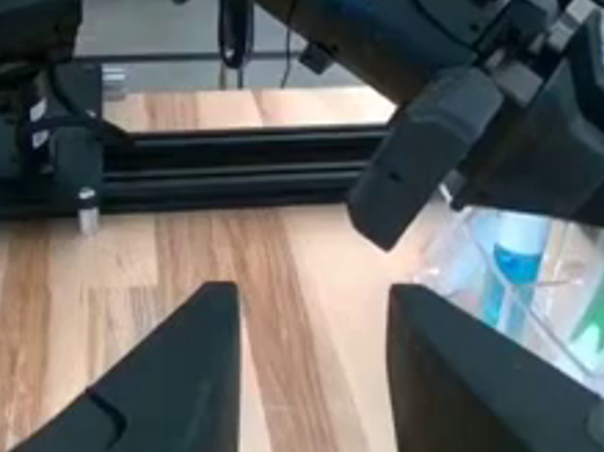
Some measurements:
the spot at (150, 241) depth value = 54.0 centimetres
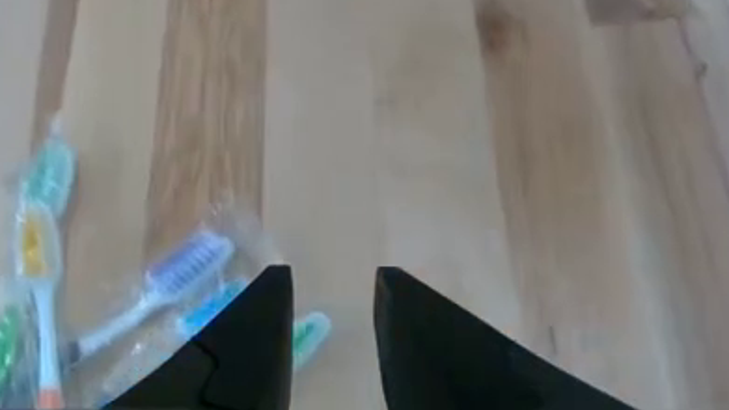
the spot at (399, 256) depth value = 22.0 centimetres
